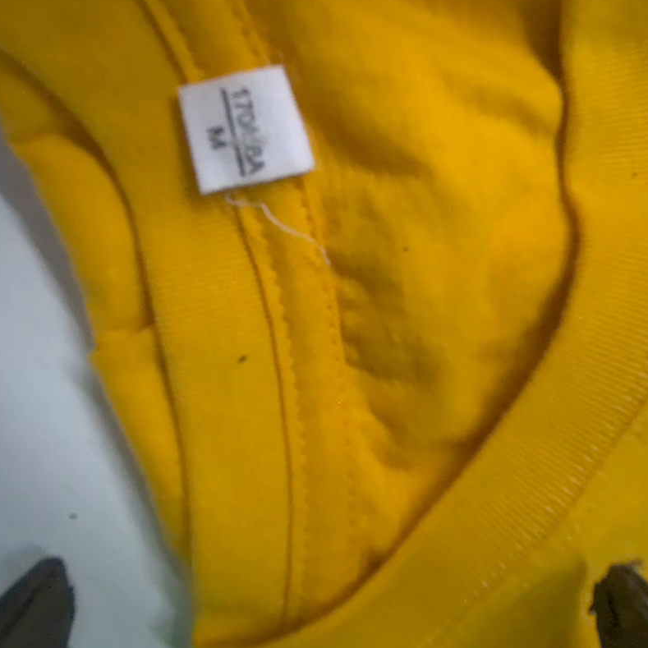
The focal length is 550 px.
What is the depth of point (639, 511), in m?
0.108
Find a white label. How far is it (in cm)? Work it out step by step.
Position in the image: (247, 129)
Edges: (188, 142), (301, 117)
Span in the image = sqrt((301 - 188)^2 + (142 - 117)^2) = 116 px
Real span: about 1.7 cm
Depth = focal length * real span / span in the image = 550 * 1.7 / 116 = 8.1 cm
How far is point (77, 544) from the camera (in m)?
0.102
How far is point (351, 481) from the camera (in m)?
0.097
